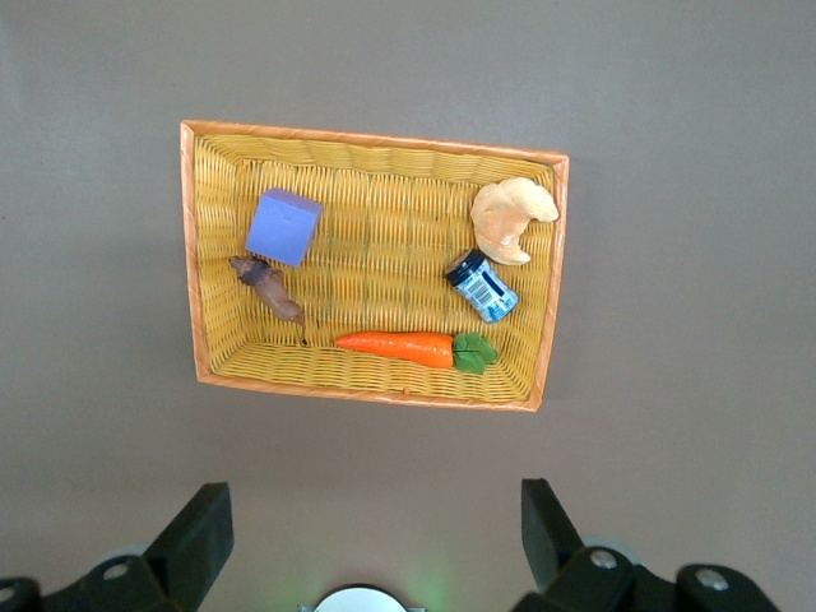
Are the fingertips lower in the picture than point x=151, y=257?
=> Yes.
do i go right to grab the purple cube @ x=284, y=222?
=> no
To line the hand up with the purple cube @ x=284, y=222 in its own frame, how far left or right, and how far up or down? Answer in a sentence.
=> Go 11.6 cm to the left and 10.7 cm up.
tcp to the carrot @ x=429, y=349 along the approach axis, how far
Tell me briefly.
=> 40.9 cm from the fingertips.
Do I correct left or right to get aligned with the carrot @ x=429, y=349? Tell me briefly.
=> Right, no doubt.
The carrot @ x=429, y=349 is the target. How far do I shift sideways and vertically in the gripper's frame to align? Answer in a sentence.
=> Aligning the claw with the carrot @ x=429, y=349 in the tool frame takes 3.6 cm to the right and 3.7 cm down.
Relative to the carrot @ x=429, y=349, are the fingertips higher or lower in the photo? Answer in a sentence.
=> In the photo, the fingertips appear lower than the carrot @ x=429, y=349.
